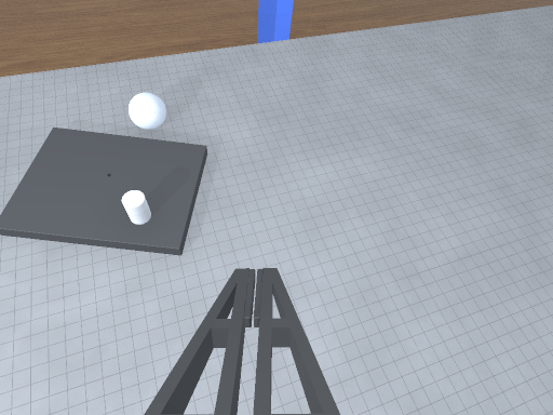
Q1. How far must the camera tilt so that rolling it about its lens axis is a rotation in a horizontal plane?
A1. Roughly 33 deg.

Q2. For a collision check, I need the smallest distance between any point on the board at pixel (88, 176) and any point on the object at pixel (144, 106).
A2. Roughly 1.5 cm.

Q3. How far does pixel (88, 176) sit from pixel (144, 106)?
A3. Roughly 9.3 cm.

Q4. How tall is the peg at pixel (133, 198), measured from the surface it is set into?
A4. Roughly 2.8 cm.

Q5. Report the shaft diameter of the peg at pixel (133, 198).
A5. Roughly 1.9 cm.

